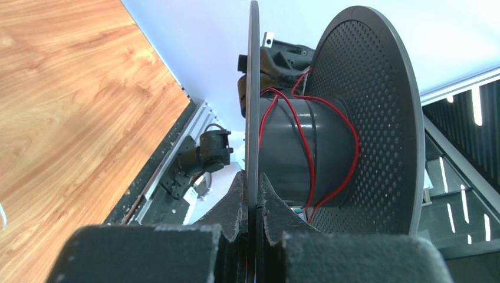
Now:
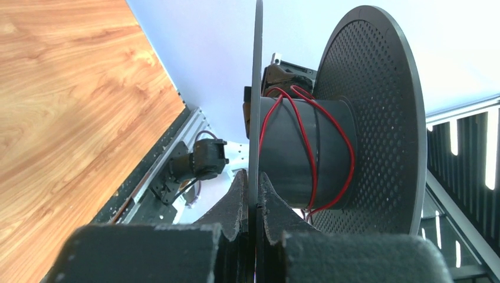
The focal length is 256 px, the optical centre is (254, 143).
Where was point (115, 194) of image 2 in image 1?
[127, 192]
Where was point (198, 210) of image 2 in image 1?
[210, 202]
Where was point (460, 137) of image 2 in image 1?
[483, 105]
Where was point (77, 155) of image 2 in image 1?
[86, 158]
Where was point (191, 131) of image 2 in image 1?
[198, 124]
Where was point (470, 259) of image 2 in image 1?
[499, 232]
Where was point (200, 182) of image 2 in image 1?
[210, 174]
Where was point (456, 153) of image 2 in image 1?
[479, 123]
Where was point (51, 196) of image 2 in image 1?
[64, 199]
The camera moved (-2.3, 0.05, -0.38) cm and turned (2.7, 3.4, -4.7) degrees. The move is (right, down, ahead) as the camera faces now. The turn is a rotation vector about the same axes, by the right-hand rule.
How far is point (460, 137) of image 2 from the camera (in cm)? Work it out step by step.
Match in image 1: (483, 105)
Lens distortion: small
With the camera's turn undone = (483, 105) rotated by (-2.7, -3.4, 4.7) degrees = (458, 136)
Shift in x = 458 - 460 = -2 px, too small to triangulate
Depth ~ 350.7 cm
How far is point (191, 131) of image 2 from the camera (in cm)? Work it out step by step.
Match in image 1: (198, 124)
Lens distortion: small
With the camera's turn undone = (198, 124) rotated by (-2.7, -3.4, 4.7) degrees = (183, 131)
Shift in x = 183 - 191 = -8 px, too small to triangulate
Depth ~ 79.8 cm
